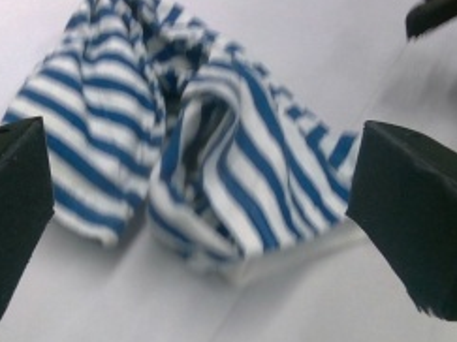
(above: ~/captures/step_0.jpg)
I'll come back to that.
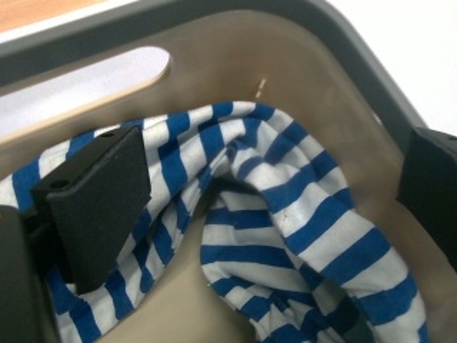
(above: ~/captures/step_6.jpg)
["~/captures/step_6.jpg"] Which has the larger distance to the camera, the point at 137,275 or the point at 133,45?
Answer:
point at 137,275
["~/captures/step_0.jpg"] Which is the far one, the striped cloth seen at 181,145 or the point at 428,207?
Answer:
striped cloth seen at 181,145
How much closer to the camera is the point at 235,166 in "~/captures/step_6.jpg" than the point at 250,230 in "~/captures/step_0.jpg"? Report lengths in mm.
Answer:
67
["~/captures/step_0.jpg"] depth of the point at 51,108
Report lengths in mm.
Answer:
217
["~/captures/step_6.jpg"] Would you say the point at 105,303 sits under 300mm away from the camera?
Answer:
Yes
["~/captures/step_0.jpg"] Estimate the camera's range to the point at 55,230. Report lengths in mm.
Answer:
210
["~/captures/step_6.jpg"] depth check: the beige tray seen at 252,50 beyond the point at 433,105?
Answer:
No
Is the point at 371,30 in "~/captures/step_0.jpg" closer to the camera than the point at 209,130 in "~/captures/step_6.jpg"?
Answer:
No
